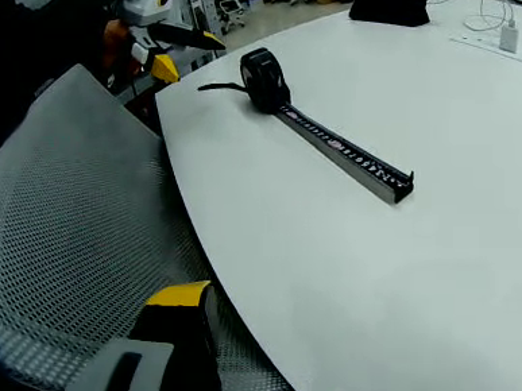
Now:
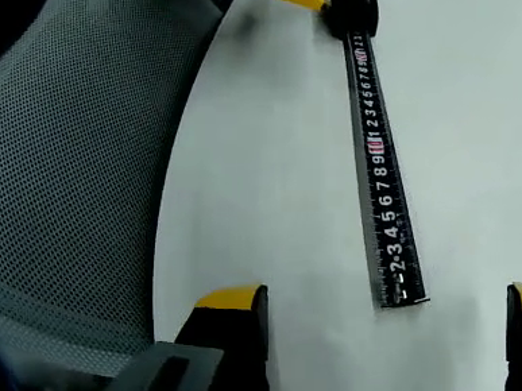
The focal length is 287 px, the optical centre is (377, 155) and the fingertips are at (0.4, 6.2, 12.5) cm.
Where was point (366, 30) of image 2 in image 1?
[285, 101]
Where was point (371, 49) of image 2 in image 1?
[295, 108]
